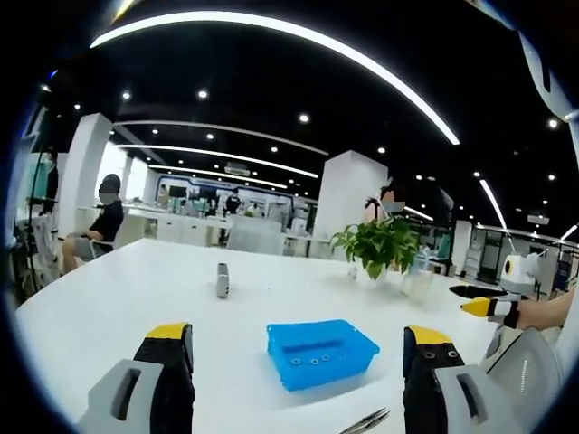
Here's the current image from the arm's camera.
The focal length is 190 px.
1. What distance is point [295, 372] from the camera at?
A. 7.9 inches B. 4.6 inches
A
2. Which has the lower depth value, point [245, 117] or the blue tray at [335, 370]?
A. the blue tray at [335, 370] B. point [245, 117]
A
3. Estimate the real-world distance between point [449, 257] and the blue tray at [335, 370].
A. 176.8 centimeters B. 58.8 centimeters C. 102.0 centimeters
A
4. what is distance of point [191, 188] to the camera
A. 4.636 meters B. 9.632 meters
A
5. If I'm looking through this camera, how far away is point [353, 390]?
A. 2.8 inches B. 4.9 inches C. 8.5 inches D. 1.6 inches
C
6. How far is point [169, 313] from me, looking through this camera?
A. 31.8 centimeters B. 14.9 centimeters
A
